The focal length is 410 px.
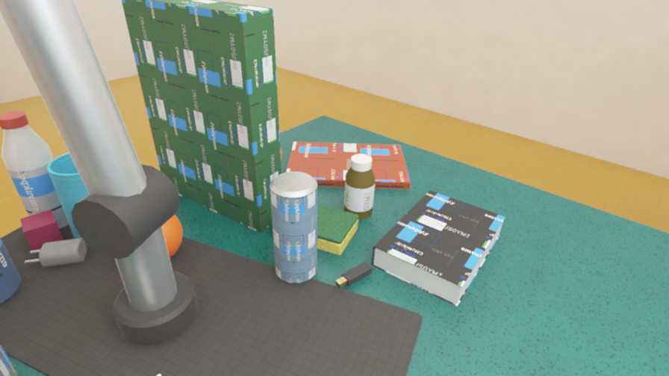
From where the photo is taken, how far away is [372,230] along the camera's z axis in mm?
606

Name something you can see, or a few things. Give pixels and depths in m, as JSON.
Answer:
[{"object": "bottle", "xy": [30, 166], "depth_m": 0.531}, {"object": "plug", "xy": [355, 274], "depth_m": 0.506}, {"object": "box", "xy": [211, 101], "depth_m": 0.525}, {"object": "book", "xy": [439, 245], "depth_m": 0.528}]

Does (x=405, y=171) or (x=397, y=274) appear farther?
(x=405, y=171)

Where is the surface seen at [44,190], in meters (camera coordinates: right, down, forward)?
(-0.393, 0.004, 0.553)

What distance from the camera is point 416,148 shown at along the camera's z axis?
84.7cm

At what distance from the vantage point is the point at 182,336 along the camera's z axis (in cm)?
43.6

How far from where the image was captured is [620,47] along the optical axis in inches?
78.82

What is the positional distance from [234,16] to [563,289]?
51.0cm

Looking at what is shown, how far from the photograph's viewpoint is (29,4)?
0.276m

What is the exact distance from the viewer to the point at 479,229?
56.0 centimetres

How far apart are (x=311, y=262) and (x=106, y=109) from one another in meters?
0.276

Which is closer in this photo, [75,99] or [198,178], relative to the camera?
[75,99]

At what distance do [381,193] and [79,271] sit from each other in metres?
0.449

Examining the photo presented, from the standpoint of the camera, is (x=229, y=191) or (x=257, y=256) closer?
(x=257, y=256)

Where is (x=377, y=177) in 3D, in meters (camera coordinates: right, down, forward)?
(0.075, -0.019, 0.713)

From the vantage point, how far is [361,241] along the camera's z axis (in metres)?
0.583

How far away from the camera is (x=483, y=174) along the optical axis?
76.0 centimetres

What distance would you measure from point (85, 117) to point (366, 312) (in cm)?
34.0
